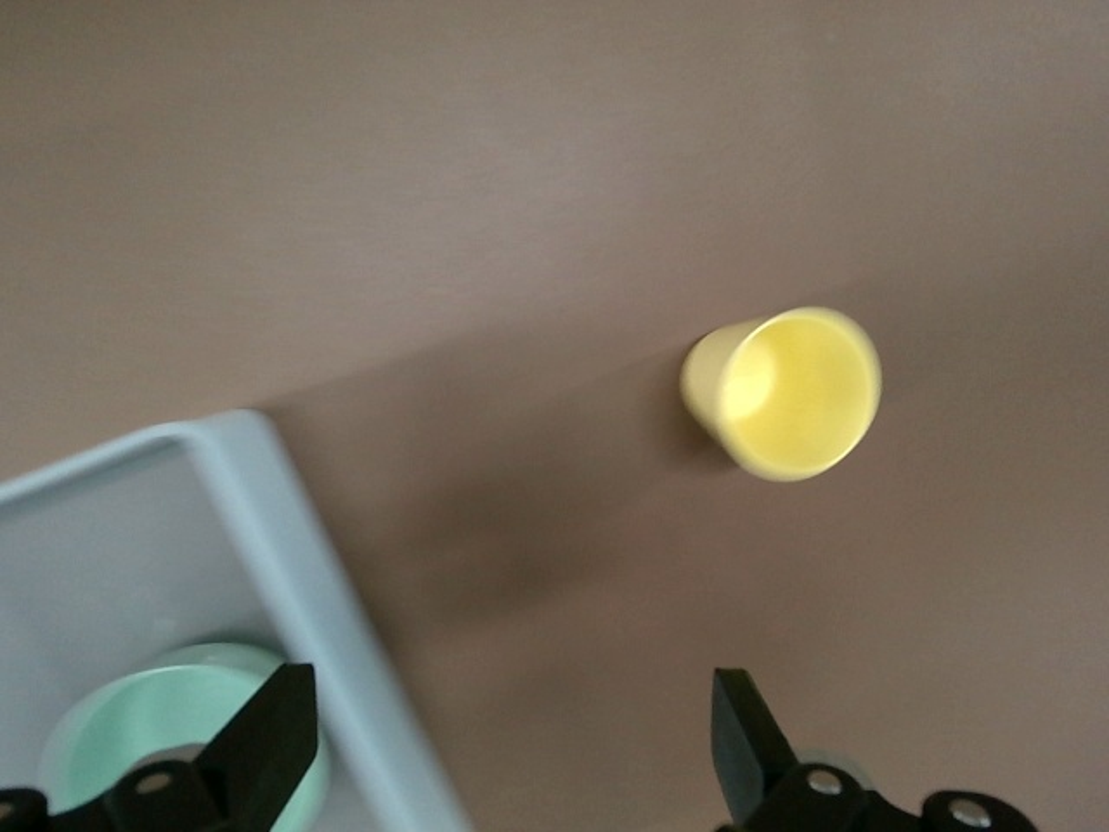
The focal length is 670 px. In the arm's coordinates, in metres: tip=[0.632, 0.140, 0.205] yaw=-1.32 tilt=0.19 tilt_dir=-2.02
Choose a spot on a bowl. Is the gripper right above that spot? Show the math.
Bowl: pixel (156, 737)
Spot straight below the gripper: (484, 458)
Gap right in the picture ~ -0.185 m
Gap up in the picture ~ -0.142 m
Picture right, in the arm's axes = (cos(yaw), sin(yaw)) = (cos(-1.32), sin(-1.32)) = (0.248, -0.969)
Picture up, in the arm's axes = (-sin(yaw), cos(yaw)) = (0.969, 0.248)
Move = gap right * picture right + gap up * picture up = -0.185 * (0.248, -0.969) + (-0.142) * (0.969, 0.248) = (-0.183, 0.144) m
Goal = tip + move = (0.632, 0.140) + (-0.183, 0.144) = (0.449, 0.284) m
Distance to move = sqrt((-0.183)**2 + 0.144**2) = 0.233 m
Lined up (within 0.02 m)? 0.233 >= 0.02, so no
